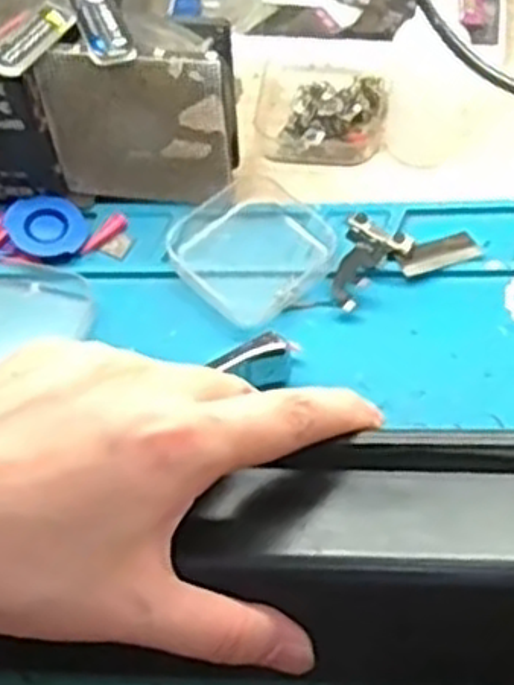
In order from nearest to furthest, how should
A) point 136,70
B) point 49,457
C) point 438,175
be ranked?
point 49,457, point 136,70, point 438,175

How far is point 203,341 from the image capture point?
0.435m

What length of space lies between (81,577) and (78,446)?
1.43 inches

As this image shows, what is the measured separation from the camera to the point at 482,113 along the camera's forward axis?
19.74 inches

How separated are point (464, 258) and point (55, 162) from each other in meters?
0.194

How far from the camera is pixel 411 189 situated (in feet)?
1.609

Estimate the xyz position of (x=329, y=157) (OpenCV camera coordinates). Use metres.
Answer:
(0.036, -0.090, 0.496)

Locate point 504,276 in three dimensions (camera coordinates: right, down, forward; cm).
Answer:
(11.3, -2.9, 44.3)

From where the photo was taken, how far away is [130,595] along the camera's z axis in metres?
0.267

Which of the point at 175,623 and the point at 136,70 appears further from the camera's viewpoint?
the point at 136,70

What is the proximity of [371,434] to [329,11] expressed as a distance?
1.019 feet

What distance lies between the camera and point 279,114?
1.692ft

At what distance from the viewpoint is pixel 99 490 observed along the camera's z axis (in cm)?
26.3

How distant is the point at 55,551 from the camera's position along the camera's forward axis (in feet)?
0.846

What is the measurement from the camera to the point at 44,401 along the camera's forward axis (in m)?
0.277

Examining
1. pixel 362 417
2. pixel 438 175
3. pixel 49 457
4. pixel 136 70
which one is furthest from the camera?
pixel 438 175

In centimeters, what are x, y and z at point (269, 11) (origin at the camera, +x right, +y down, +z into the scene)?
(0.8, -17.7, 55.8)

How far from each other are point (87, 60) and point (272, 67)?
0.133 meters

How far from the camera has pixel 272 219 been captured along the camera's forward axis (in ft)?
1.530

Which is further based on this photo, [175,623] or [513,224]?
[513,224]

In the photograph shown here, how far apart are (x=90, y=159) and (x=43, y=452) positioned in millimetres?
228

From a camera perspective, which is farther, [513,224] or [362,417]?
[513,224]
